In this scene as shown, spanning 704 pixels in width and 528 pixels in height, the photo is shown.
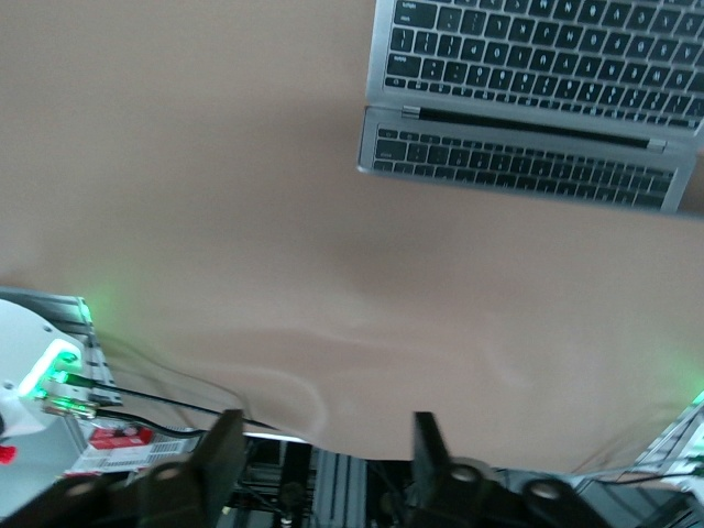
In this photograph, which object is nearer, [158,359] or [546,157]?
[546,157]

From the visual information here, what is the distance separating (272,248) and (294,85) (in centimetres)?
17.0

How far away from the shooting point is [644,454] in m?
0.653

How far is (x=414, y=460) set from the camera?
5.97 inches

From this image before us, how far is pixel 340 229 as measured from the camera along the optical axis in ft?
1.454

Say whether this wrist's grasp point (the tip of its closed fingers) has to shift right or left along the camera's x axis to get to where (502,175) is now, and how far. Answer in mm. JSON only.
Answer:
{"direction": "right", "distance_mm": 145}

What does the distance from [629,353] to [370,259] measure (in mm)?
353

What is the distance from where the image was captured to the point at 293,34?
0.340 metres

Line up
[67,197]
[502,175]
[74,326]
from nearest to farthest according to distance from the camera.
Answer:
[502,175] < [67,197] < [74,326]

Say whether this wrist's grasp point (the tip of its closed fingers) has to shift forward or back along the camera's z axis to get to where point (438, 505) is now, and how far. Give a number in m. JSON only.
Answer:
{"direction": "back", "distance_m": 0.068}

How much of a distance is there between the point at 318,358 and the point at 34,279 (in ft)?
1.160

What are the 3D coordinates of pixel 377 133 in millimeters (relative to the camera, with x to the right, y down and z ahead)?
(20, -120, 378)

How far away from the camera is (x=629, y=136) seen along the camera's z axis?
1.217 ft

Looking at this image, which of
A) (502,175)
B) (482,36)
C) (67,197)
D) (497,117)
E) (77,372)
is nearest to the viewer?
(482,36)

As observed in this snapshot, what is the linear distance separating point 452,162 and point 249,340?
1.092ft

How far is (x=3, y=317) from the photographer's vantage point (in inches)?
20.10

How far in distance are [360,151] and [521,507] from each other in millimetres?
337

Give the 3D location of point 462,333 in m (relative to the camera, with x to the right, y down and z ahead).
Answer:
(0.131, 0.079, 0.520)

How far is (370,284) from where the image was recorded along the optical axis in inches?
19.00

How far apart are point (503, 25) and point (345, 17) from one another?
12.2cm

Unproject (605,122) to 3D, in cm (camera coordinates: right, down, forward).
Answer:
(21.6, -12.6, 36.5)

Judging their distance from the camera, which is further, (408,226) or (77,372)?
(77,372)

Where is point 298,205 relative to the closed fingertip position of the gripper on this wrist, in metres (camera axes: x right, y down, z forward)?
(-0.047, -0.126, 0.265)

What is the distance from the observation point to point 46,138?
39.9cm

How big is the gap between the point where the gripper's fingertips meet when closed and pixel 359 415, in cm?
48.3

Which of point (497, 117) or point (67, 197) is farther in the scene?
point (67, 197)

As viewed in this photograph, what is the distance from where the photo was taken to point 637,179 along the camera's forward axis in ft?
1.264
